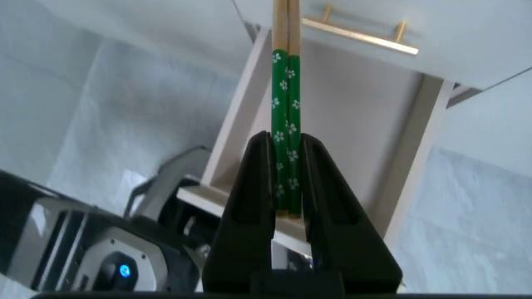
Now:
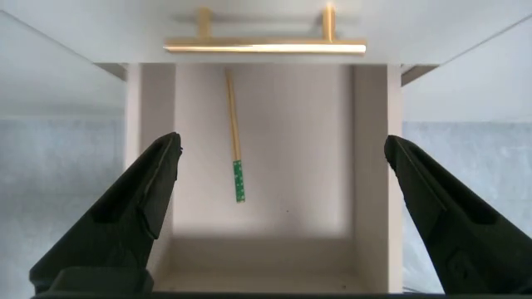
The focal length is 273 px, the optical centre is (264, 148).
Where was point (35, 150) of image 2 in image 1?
[153, 79]
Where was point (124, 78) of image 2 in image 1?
[253, 39]
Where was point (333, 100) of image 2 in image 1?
[395, 102]
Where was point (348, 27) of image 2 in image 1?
[413, 38]
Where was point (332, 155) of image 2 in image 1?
[378, 143]
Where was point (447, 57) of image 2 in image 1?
[486, 81]
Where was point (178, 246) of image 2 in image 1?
[241, 169]
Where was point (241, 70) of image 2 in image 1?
[331, 58]
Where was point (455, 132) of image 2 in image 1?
[509, 179]
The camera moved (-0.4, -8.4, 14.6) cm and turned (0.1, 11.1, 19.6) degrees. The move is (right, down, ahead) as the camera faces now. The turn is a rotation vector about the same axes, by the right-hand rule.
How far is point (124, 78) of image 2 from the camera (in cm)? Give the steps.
Same point in image 1: (253, 39)
Lens distortion: small
With the camera's turn undone = (253, 39) rotated by (-0.1, -11.1, -19.6) degrees = (162, 55)
Disparity in x = 162 − 124 = 38 px
Pixels from centre = 162 − 264 = -102 px
Depth = (focal length × move right − pixels from centre × move ahead) / disparity = (273 × (-0.4) − (-102) × 14.6) / 38 = (-109.2 − (-1489.2)) / 38 = 1380 / 38 = 36.3 cm
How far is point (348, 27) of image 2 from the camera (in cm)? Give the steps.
Same point in image 1: (413, 38)
Lens distortion: small
With the camera's turn undone = (413, 38) rotated by (-0.1, -11.1, -19.6) degrees = (310, 14)
Disparity in x = 310 − 348 = -38 px
Pixels from centre = 310 − 264 = 46 px
Depth = (focal length × move right − pixels from centre × move ahead) / disparity = (273 × (-0.4) − 46 × 14.6) / (-38) = (-109.2 − 671.6) / (-38) = -780.8 / (-38) = 20.5 cm
